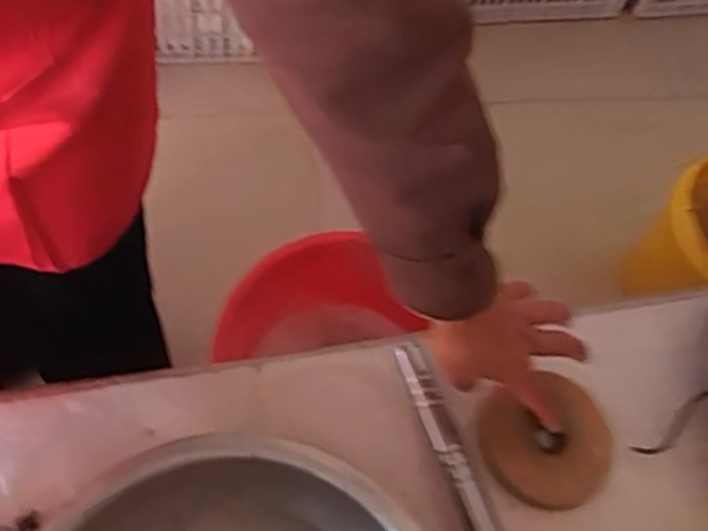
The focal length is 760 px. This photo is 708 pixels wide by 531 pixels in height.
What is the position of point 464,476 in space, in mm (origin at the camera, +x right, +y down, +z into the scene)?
(81, 155, 631)

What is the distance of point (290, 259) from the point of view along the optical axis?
115.0cm

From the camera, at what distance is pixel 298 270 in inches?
45.16

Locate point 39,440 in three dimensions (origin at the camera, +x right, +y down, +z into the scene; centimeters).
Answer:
(-25.9, 13.7, 63.1)

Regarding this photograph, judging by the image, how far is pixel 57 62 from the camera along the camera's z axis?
476 mm

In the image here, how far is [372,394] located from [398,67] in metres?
0.433

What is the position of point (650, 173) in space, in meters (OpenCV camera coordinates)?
(0.679, -0.231, 1.822)

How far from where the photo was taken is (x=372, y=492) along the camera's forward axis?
1.888 ft

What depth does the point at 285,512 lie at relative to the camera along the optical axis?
611 mm

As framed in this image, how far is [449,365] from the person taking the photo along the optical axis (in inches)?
21.70

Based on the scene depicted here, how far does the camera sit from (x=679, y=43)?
177.5 cm

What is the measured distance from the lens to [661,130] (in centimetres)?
180.8

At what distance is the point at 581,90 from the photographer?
1.851 meters

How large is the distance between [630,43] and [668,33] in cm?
8.2
